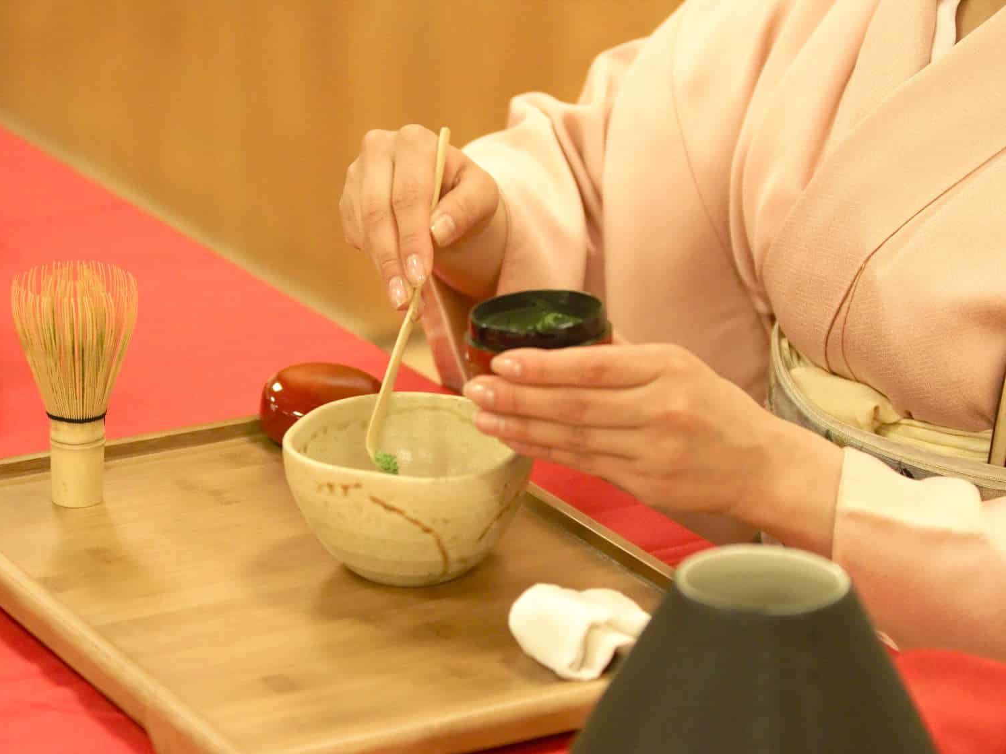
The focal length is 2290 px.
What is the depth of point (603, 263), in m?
1.49
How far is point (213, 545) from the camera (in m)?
1.10
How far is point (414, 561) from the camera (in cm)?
103.4
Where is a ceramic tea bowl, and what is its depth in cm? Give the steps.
Location: (413, 500)
Edge pixels: (284, 463), (517, 507)
Size in pixels = sqrt((517 - 284)^2 + (507 - 463)^2) = 237 px
Physical size ≈ 10.7 cm
Depth = focal length * physical size / size in pixels = 2290 * 10.7 / 237 = 103.4 cm
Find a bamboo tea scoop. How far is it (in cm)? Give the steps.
Location: (402, 337)
Edge pixels: (375, 463), (446, 129)
Size in pixels = sqrt((446 - 375)^2 + (463 - 129)^2) = 341 px
Physical size ≈ 16.6 cm
Depth = focal length * physical size / size in pixels = 2290 * 16.6 / 341 = 111.5 cm
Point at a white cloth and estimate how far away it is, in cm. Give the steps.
Location: (575, 628)
Edge pixels: (509, 624), (642, 629)
Size in pixels = sqrt((642 - 509)^2 + (629 - 624)^2) = 133 px
Physical size ≈ 5.7 cm
Depth = focal length * physical size / size in pixels = 2290 * 5.7 / 133 = 98.1 cm
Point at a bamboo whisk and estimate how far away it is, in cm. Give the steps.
Location: (75, 364)
Edge pixels: (75, 262), (77, 507)
Size in pixels = sqrt((77 - 75)^2 + (507 - 262)^2) = 245 px
Physical size ≈ 11.9 cm
Depth = focal length * physical size / size in pixels = 2290 * 11.9 / 245 = 111.2 cm
